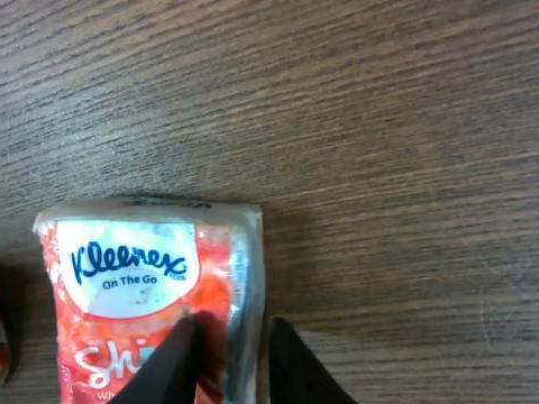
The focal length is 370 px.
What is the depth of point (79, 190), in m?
0.115
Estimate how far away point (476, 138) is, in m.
0.083
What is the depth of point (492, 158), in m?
0.083
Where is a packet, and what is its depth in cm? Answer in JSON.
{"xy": [153, 258], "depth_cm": 8.7}
